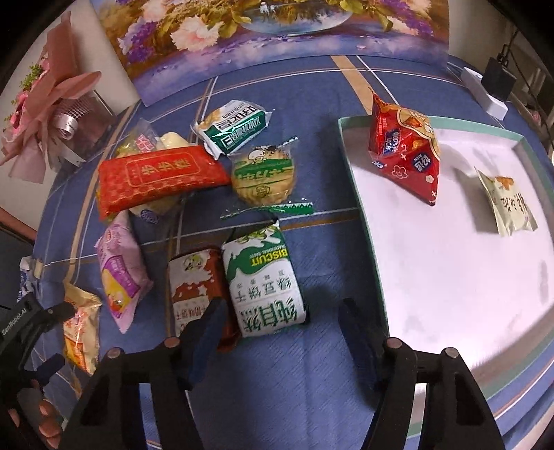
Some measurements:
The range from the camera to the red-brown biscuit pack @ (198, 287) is 12.8 centimetres.
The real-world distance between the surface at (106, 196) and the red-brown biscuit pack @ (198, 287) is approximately 9.3 centimetres.
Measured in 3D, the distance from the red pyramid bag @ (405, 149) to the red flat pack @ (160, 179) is 17.0 centimetres.
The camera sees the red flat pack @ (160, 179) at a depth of 13.4 centimetres.
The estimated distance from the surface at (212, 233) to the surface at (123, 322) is 11.5 centimetres.
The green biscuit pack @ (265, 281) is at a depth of 12.2 centimetres.
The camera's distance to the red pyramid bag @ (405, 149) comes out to 10.7 centimetres.
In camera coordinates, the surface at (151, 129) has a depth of 15.6 centimetres.
